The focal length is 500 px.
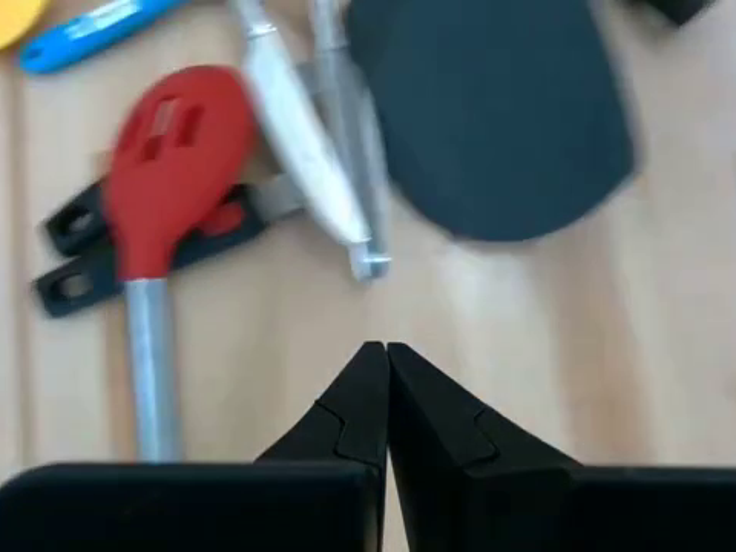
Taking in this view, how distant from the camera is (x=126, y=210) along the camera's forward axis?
19.5cm

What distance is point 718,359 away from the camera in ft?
0.82

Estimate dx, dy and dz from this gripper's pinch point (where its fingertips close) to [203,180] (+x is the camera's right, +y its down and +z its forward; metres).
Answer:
(-0.071, -0.058, 0.088)

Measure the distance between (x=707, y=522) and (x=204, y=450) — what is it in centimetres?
23.3

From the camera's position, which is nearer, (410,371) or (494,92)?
(410,371)

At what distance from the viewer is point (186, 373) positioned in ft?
0.78

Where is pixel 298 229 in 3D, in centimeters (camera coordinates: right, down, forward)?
(-3.6, -2.4, 24.9)

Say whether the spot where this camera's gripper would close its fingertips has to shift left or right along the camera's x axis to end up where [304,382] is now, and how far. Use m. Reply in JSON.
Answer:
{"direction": "left", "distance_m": 0.036}

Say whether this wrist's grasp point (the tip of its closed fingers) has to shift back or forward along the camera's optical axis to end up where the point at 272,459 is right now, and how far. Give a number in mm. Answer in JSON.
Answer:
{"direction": "back", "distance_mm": 52}

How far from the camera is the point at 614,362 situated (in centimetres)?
24.7

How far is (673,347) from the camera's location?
0.25 meters

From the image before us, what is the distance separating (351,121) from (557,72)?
9.0cm

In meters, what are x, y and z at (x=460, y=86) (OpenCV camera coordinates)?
(0.041, -0.084, 0.221)

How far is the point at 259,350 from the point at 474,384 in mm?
106

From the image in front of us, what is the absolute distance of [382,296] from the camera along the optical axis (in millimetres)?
247

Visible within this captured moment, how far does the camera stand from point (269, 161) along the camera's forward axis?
0.25 m

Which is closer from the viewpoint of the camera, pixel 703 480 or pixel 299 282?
pixel 703 480

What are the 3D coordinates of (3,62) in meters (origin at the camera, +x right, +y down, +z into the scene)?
(-0.196, -0.115, 0.253)

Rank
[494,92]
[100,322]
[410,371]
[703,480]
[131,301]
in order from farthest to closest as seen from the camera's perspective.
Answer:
[100,322] > [494,92] > [131,301] > [410,371] > [703,480]

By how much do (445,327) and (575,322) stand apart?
0.211 ft

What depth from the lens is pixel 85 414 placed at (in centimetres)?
23.4

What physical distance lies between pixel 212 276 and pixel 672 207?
0.23 meters

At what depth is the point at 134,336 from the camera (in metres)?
0.20

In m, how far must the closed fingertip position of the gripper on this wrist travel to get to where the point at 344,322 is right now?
0.14

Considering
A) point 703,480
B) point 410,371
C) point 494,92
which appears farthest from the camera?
point 494,92

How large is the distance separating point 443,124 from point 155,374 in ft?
0.55
